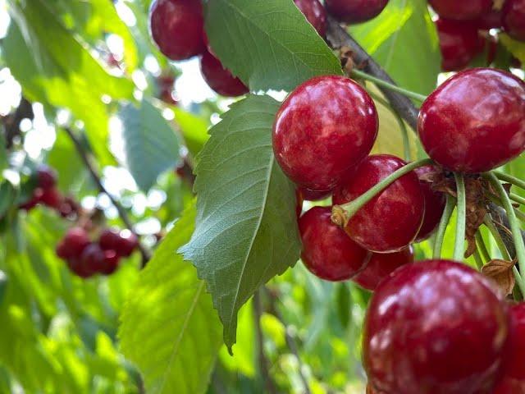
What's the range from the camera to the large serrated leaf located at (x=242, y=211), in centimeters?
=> Roughly 21.5 centimeters
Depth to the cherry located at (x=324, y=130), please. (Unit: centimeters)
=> Roughly 19.5 centimeters
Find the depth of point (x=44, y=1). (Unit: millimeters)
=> Roughly 319 millimeters
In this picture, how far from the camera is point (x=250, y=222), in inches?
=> Roughly 8.5 inches
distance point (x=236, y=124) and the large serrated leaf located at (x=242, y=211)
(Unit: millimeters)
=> Roughly 20 millimeters
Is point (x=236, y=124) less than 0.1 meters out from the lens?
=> No
